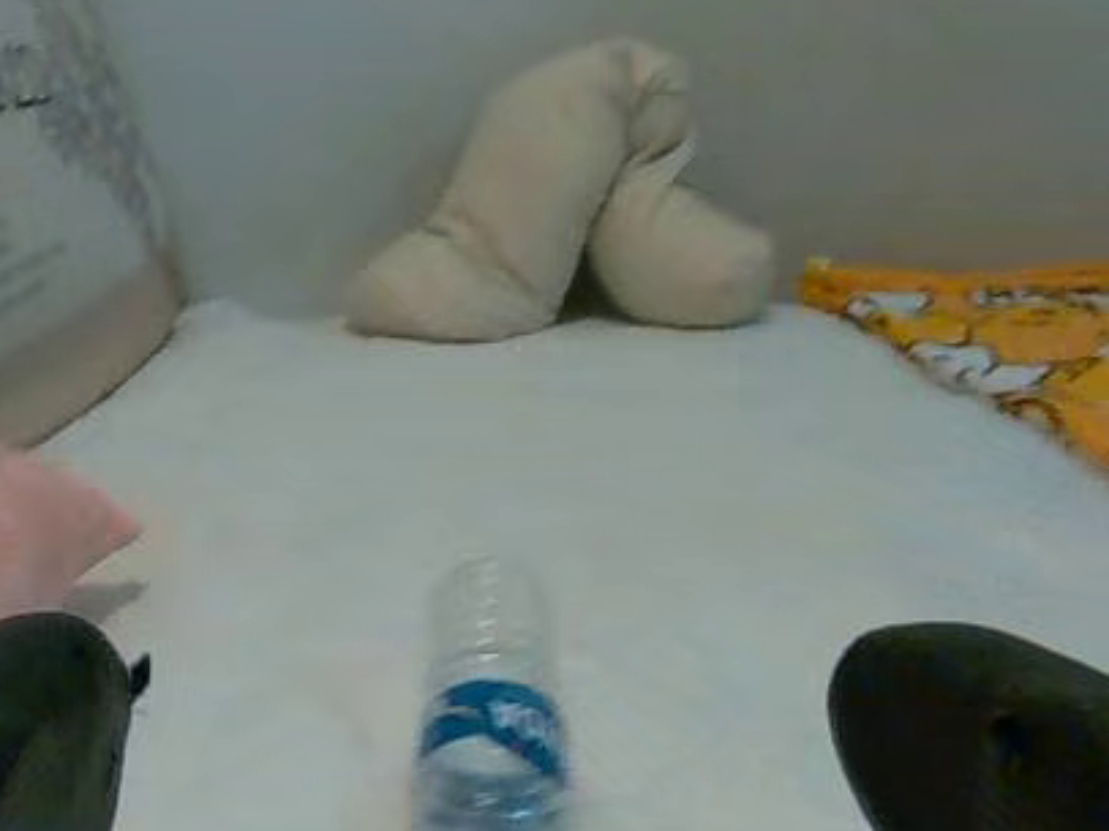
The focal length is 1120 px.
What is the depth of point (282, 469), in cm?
84.6
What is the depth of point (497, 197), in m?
1.218
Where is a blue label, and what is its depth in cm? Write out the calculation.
Location: (516, 717)
Endpoints: (431, 711), (562, 736)
Size in pixels = √((562 − 431)² + (736 − 711)²) = 133 px
Real size ≈ 5.2 cm
Distance = focal length × real size / size in pixels = 1120 × 5.2 / 133 = 43.8 cm
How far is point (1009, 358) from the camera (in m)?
1.034
